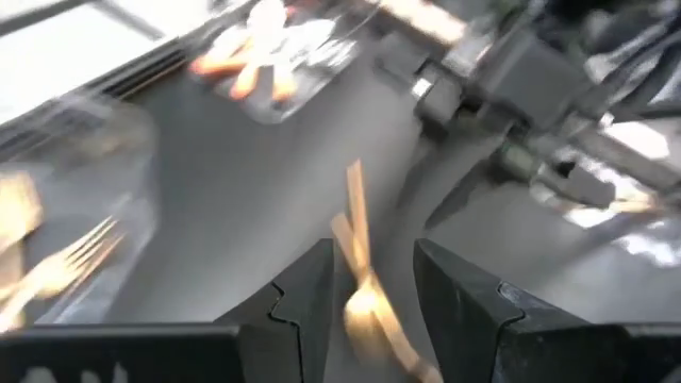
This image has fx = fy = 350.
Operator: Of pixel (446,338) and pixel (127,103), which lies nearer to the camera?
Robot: Pixel (446,338), by the look of it.
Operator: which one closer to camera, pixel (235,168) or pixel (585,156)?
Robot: The nearer one is pixel (235,168).
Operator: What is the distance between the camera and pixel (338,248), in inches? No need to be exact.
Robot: Close to 14 inches.
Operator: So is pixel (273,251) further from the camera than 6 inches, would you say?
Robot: Yep
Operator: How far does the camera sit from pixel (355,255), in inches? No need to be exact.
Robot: About 14 inches.
